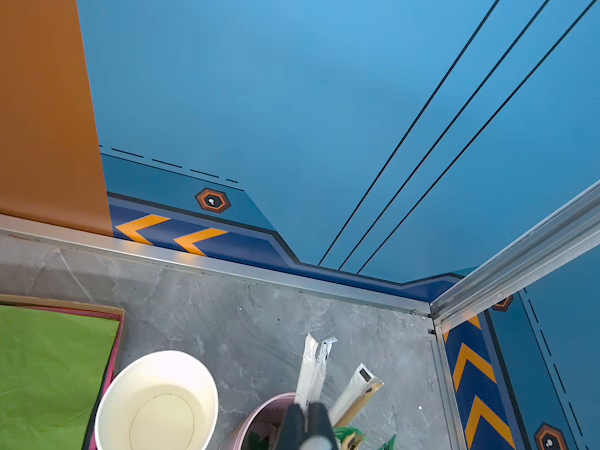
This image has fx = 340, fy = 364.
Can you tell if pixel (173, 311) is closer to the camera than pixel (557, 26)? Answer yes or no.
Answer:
no
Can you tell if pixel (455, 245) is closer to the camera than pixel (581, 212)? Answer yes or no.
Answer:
no
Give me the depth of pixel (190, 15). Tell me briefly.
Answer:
The depth of pixel (190, 15) is 288 mm.
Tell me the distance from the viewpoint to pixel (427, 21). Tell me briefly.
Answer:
The photo places pixel (427, 21) at a depth of 282 mm.
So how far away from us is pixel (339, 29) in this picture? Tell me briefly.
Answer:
The camera's distance to pixel (339, 29) comes out to 291 mm.
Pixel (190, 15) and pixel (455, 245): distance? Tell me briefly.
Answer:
Between pixel (190, 15) and pixel (455, 245), the distance is 452 mm.
